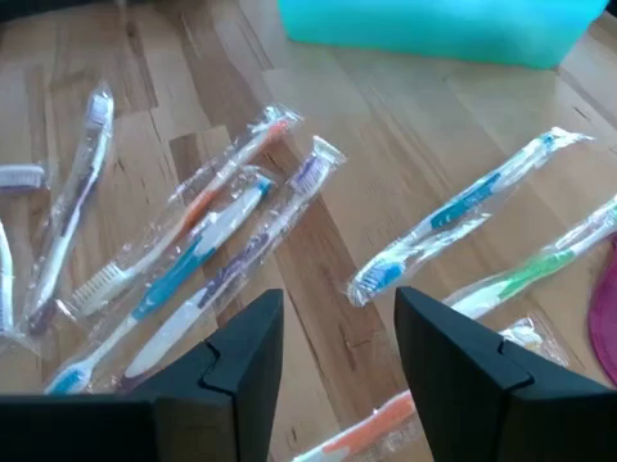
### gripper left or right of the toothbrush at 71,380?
right

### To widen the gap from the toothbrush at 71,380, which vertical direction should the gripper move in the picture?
up

